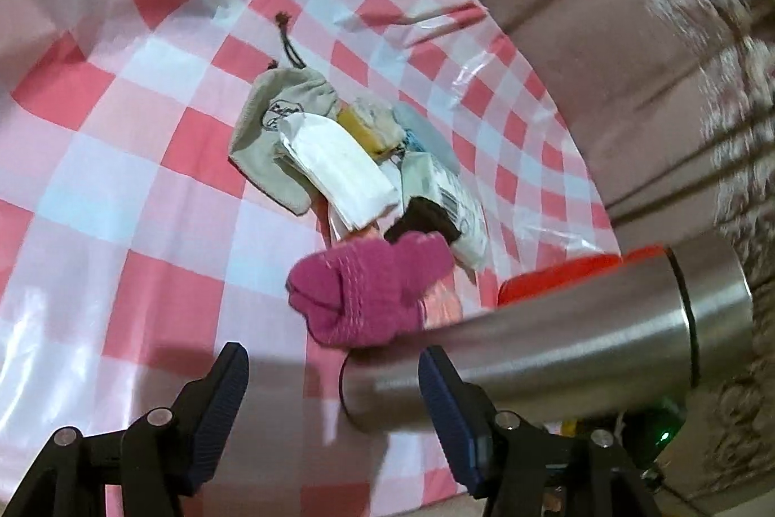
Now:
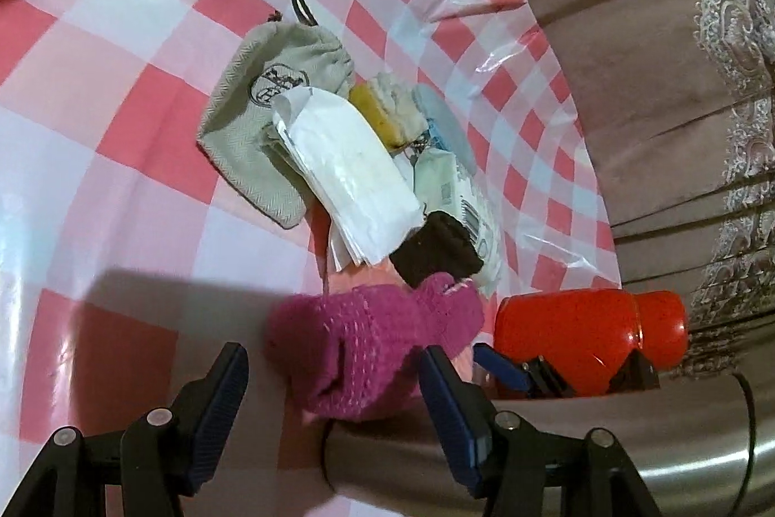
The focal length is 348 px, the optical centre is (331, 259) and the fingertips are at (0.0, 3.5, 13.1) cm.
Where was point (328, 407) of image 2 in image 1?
[338, 334]
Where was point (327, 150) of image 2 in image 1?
[319, 154]
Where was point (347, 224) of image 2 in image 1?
[339, 202]
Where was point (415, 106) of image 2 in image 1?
[394, 120]
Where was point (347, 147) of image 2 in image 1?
[334, 150]
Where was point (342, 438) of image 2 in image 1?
[356, 373]
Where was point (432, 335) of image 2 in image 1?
[408, 270]
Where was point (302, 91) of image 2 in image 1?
[298, 115]
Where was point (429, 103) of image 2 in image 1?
[408, 117]
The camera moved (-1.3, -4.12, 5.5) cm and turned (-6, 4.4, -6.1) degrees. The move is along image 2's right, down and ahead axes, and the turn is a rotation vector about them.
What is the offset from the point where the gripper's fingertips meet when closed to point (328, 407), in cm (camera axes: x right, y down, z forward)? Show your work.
In image 1: (338, 334)
Lens distortion: too large to triangulate
Depth ≈ 13.4 cm
Right of the camera ≈ -0.1 cm
Down from the camera ≈ 6.1 cm
Offset = (right, down, depth) - fingertips = (-0.1, 6.1, 13.4) - (0.0, 3.5, 13.1) = (-0.1, 2.6, 0.3) cm
Would closing now pinch that exact spot? no
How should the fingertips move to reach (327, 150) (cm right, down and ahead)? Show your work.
In image 1: (319, 154)
Lens distortion: small
Without the rotation = (319, 154) rotated by (6, -4.4, 6.1) degrees = (305, 110)
Parallax in y = 110 - 150 = -40 px
Pixels from centre = 110 - 259 = -149 px
Depth = (focal length · move down - pixels from centre · move ahead) / parallax = (348 · (-4.12) - (-149) · 5.5) / (-40) = (-1433.76 - (-819.5)) / (-40) = -614.26 / (-40) = 15.4 cm
Right of the camera = (x - centre x) · depth / focal length = (327 - 331) · 15.4 / 348 = -0.2 cm
Down from the camera = (y - centre y) · depth / focal length = (150 - 259) · 15.4 / 348 = -4.8 cm
Offset = (right, down, depth) - fingertips = (-0.2, -4.8, 15.4) - (0.0, 3.5, 13.1) = (-0.2, -8.3, 2.3) cm
Would closing now pinch that exact spot? no
